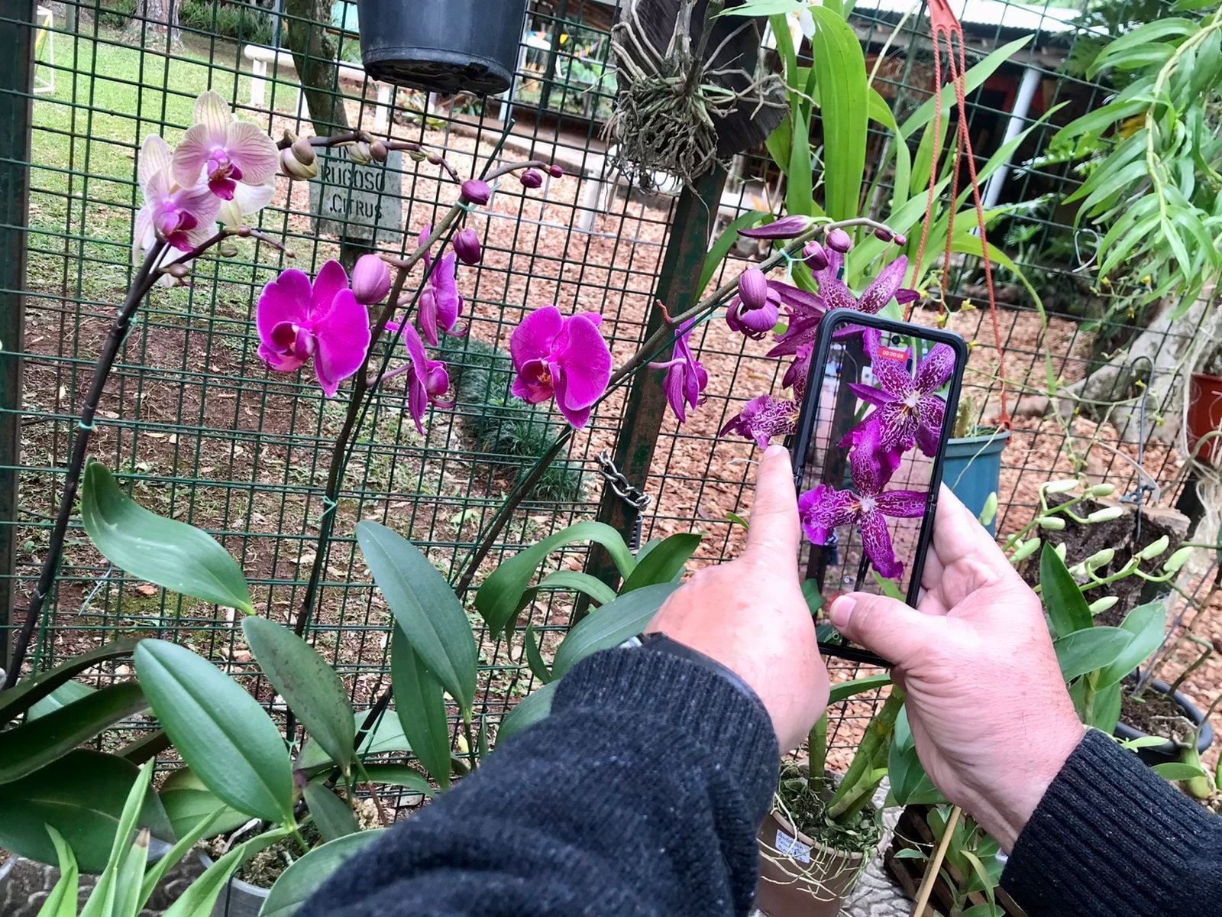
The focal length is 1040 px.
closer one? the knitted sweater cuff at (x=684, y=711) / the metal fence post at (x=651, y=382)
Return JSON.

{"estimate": "knitted sweater cuff"}

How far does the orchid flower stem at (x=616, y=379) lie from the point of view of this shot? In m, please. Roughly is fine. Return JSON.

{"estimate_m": 0.64}

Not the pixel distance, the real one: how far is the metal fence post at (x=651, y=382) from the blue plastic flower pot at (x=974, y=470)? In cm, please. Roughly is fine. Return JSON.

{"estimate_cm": 30}

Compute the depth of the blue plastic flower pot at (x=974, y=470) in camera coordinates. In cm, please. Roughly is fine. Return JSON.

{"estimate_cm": 94}

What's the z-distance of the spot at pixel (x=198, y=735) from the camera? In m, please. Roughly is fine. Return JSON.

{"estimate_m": 0.56}

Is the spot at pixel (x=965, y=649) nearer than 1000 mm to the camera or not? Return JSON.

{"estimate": true}

